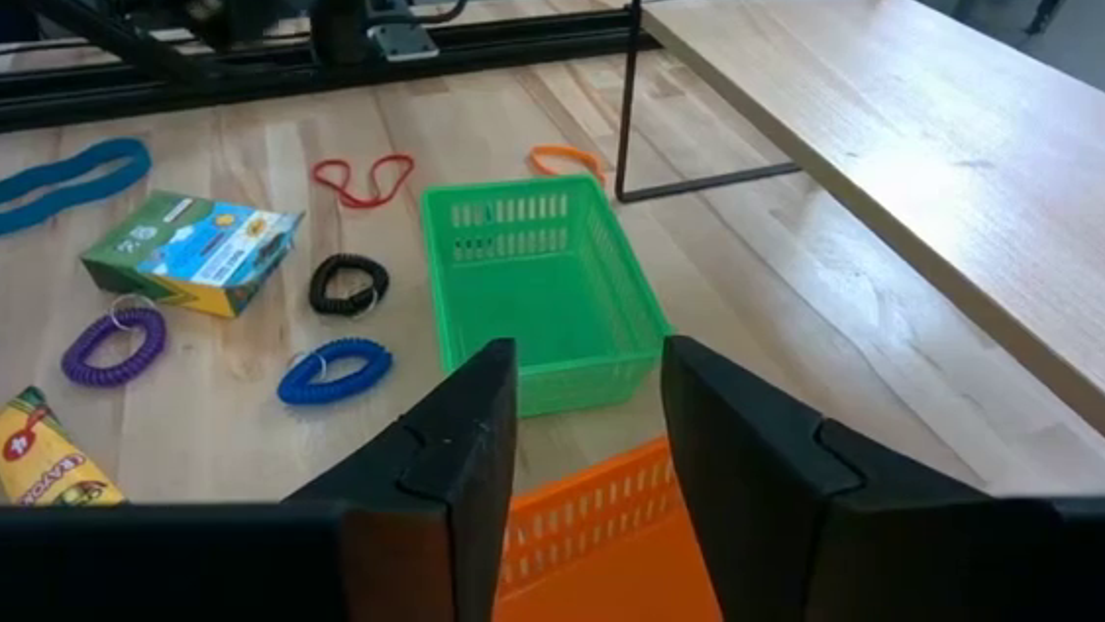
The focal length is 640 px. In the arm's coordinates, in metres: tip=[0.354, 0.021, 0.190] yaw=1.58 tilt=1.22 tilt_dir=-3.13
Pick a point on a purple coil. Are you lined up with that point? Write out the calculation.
Purple coil: at (142, 318)
Going straight down, the gripper lands: below the image
Offset right in the image: about -0.249 m
Offset up in the image: about 0.192 m
Image right, in the arm's axes = (cos(yaw), sin(yaw)) = (cos(1.58), sin(1.58)) = (-0.009, 1.000)
Image up, in the arm's axes = (-sin(yaw), cos(yaw)) = (-1.000, -0.009)
Move = offset right * image right + offset up * image up = -0.249 * (-0.009, 1.000) + 0.192 * (-1.000, -0.009) = (-0.190, -0.251) m
New position = tip + move = (0.354, 0.021) + (-0.190, -0.251) = (0.164, -0.230) m
Length of the move = sqrt((-0.190)^2 + (-0.251)^2) = 0.315 m
Lined up (within 0.02 m)? 0.315 >= 0.02, so no
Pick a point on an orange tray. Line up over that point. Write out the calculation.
Orange tray: at (599, 546)
Going straight down, the gripper lands: below the image
Offset right in the image: about 0.013 m
Offset up in the image: about 0.064 m
Image right, in the arm's axes = (cos(yaw), sin(yaw)) = (cos(1.58), sin(1.58)) = (-0.009, 1.000)
Image up, in the arm's axes = (-sin(yaw), cos(yaw)) = (-1.000, -0.009)
Move = offset right * image right + offset up * image up = 0.013 * (-0.009, 1.000) + 0.064 * (-1.000, -0.009) = (-0.064, 0.012) m
New position = tip + move = (0.354, 0.021) + (-0.064, 0.012) = (0.290, 0.033) m
Length of the move = sqrt((-0.064)^2 + 0.012^2) = 0.065 m
Lined up to begin with (within 0.02 m)? 0.065 >= 0.02, so no
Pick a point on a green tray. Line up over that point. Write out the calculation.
Green tray: at (538, 281)
Going straight down, the gripper lands: below the image
Offset right in the image: about -0.016 m
Offset up in the image: about 0.241 m
Image right, in the arm's axes = (cos(yaw), sin(yaw)) = (cos(1.58), sin(1.58)) = (-0.009, 1.000)
Image up, in the arm's axes = (-sin(yaw), cos(yaw)) = (-1.000, -0.009)
Move = offset right * image right + offset up * image up = -0.016 * (-0.009, 1.000) + 0.241 * (-1.000, -0.009) = (-0.241, -0.018) m
New position = tip + move = (0.354, 0.021) + (-0.241, -0.018) = (0.113, 0.003) m
Length of the move = sqrt((-0.241)^2 + (-0.018)^2) = 0.242 m
Lined up to begin with (within 0.02 m)? 0.242 >= 0.02, so no
